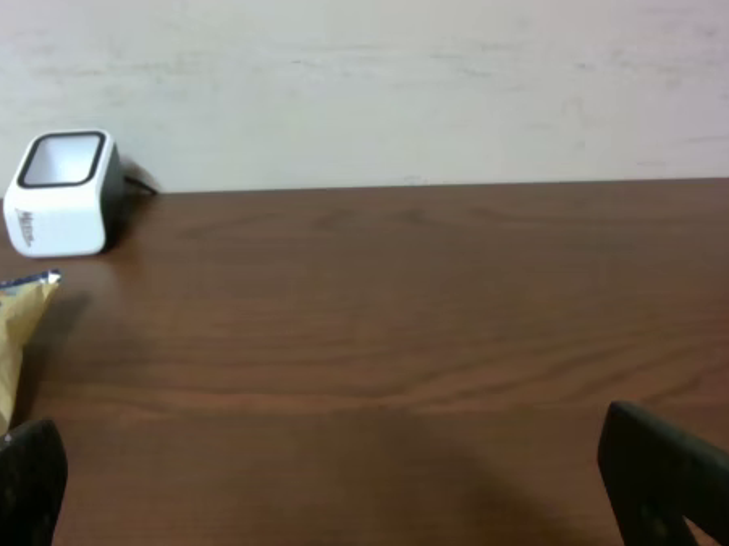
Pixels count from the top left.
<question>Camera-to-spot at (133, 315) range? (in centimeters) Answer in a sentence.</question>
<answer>The z-distance from the camera to the spot at (133, 315) is 39.9 cm.</answer>
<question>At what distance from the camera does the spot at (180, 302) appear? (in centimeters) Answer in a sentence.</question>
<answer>Relative to the camera, the spot at (180, 302) sits at a depth of 41.2 cm.</answer>
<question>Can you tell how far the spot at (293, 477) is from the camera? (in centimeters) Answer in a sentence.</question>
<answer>In this image, the depth of the spot at (293, 477) is roughly 27.8 cm.</answer>
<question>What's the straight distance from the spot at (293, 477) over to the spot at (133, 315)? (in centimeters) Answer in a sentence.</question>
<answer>The distance from the spot at (293, 477) to the spot at (133, 315) is 20.2 cm.</answer>
